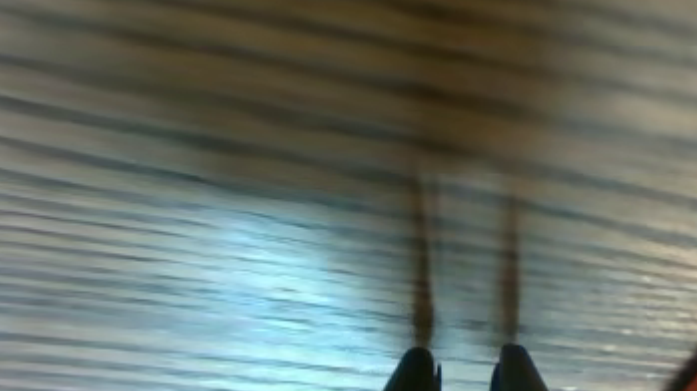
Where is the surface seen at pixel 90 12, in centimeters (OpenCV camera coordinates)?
(-2.6, -1.9, 7.1)

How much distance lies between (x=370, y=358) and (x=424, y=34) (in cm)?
5.3

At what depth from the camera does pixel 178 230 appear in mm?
89

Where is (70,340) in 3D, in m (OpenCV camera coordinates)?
(-0.039, 0.020, 0.102)

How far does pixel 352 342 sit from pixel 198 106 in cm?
4.3

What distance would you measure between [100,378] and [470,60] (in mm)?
74

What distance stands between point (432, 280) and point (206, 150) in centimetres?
3.5

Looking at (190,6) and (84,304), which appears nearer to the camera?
(190,6)

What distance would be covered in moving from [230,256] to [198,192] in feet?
0.036

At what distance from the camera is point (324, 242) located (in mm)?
88

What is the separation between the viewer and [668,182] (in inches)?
3.12

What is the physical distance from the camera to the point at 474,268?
0.090m

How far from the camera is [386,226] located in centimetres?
8.6

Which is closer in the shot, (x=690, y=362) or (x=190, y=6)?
(x=190, y=6)

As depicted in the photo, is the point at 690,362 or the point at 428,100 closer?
the point at 428,100

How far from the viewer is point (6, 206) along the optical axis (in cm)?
8.7

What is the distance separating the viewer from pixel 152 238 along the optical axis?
0.293 feet

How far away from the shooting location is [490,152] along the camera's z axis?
3.09 inches

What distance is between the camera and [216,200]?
0.085 meters

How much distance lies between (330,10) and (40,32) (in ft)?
0.100

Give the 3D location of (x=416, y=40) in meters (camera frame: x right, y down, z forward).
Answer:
(0.008, -0.017, 0.071)
